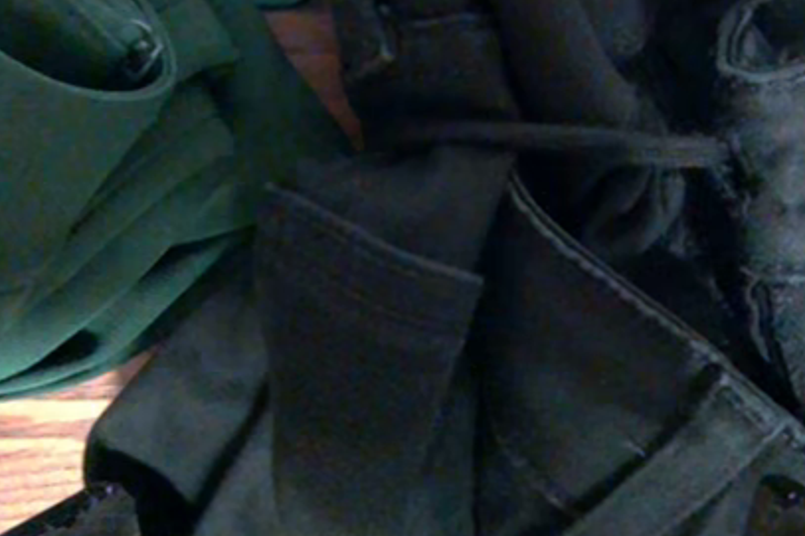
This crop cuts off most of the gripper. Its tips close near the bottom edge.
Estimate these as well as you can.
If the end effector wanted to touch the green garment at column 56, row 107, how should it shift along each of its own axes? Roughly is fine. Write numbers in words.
five centimetres left / six centimetres up / two centimetres forward
